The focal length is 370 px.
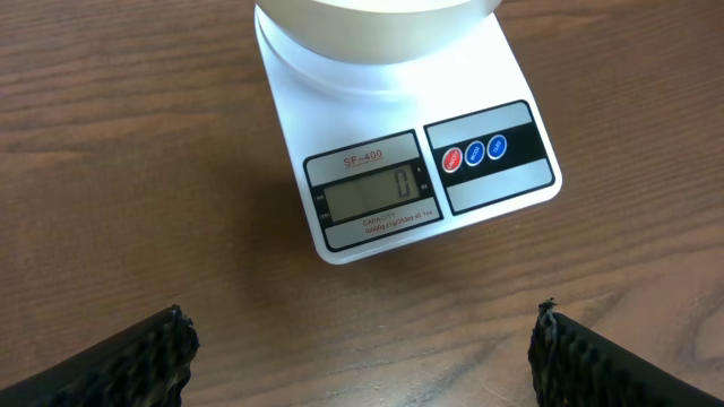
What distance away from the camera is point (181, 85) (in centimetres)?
24.0

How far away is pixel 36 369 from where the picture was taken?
0.193 metres

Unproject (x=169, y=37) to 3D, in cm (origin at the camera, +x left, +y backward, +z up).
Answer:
(13.4, -24.9, 11.4)

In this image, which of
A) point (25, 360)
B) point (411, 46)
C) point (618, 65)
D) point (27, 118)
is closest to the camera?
point (411, 46)

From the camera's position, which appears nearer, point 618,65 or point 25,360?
point 25,360

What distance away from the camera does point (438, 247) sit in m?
0.218

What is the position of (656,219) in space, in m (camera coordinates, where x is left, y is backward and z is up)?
(-0.184, -0.229, -0.010)

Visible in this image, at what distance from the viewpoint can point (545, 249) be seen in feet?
0.725

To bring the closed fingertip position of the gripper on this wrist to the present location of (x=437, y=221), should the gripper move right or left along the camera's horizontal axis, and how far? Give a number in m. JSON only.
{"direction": "right", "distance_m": 0.042}

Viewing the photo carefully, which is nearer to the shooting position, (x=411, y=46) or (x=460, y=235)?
(x=411, y=46)

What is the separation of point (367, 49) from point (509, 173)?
0.109 m

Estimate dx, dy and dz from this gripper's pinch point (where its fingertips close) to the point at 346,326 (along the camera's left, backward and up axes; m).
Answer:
(0.009, -0.110, -0.034)

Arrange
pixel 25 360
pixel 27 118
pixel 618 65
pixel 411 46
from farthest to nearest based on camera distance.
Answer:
pixel 618 65 > pixel 27 118 > pixel 25 360 > pixel 411 46

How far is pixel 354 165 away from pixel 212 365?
134mm

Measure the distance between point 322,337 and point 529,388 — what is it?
0.117m

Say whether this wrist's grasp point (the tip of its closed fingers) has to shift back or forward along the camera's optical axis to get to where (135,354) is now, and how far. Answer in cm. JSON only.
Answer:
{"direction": "back", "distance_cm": 1.9}

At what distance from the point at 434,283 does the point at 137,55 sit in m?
0.244

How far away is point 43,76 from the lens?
23.7 cm

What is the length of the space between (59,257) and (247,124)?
0.131 meters

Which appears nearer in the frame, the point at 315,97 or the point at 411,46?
the point at 411,46

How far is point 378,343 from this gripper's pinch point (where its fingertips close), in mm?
117

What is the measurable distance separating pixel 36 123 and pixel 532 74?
32.6 cm

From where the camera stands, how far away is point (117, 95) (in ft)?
0.773

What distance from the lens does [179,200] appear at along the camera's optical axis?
0.220 meters

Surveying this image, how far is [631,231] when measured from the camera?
0.742 ft

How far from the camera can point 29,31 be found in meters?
0.246

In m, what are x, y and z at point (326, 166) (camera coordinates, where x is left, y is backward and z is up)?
(0.022, -0.207, 0.021)
